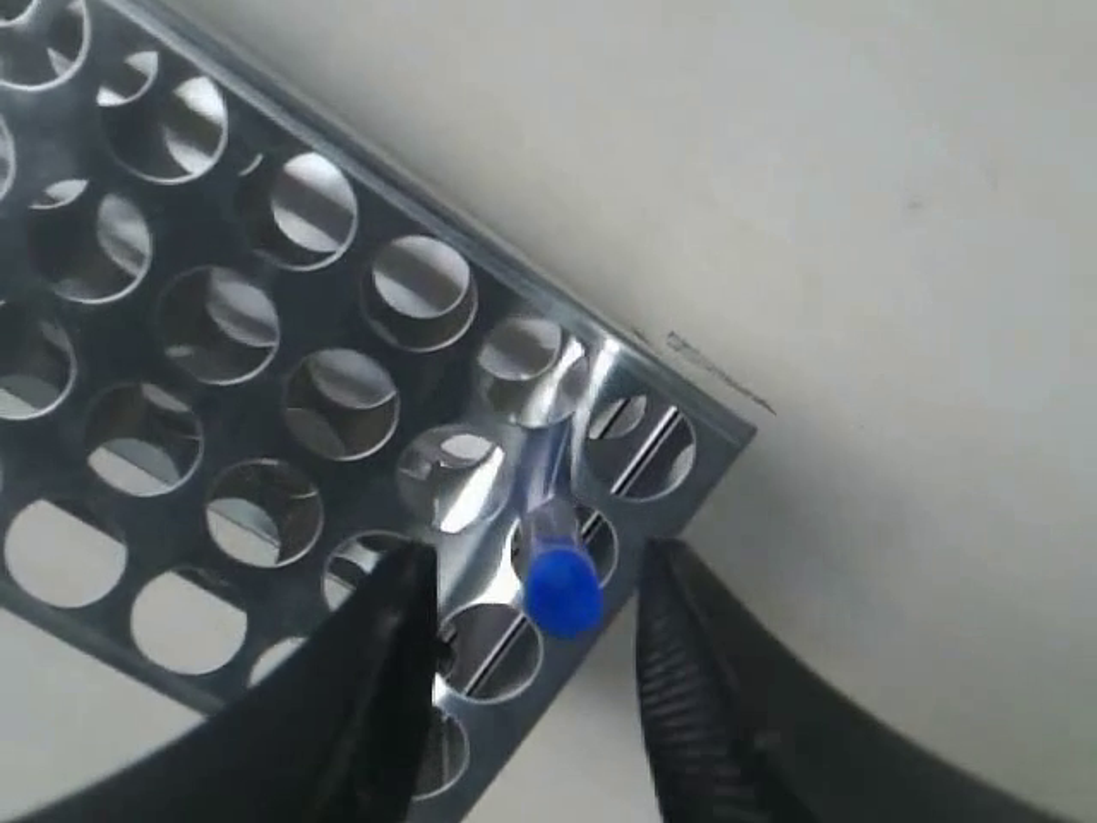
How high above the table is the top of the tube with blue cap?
It reaches 4.8 inches.

